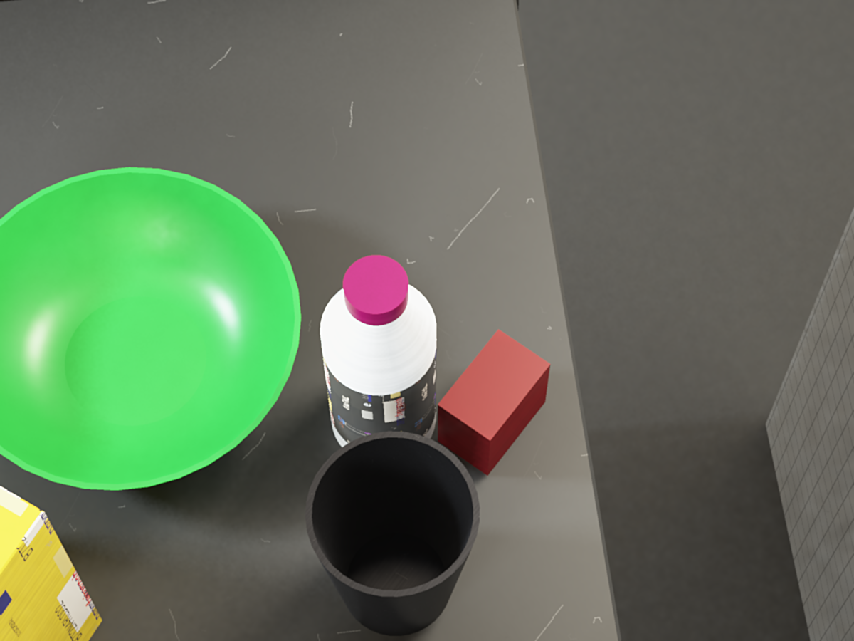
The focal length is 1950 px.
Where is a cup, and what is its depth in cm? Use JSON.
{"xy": [393, 528], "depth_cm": 99.6}
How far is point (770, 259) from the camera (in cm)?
203.1
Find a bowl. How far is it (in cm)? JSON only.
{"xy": [138, 327], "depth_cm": 105.1}
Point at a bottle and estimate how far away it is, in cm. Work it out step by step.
Location: (379, 353)
Opposite edges: (323, 353), (436, 343)
Size in the image = sqrt((436 - 323)^2 + (353 - 343)^2) = 113 px
Physical size: about 5.4 cm
Distance from the camera = focal length * physical size / size in the image = 1950 * 5.4 / 113 = 93.2 cm
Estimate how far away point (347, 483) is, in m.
0.936
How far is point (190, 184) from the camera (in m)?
1.037
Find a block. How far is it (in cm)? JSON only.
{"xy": [492, 402], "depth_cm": 98.2}
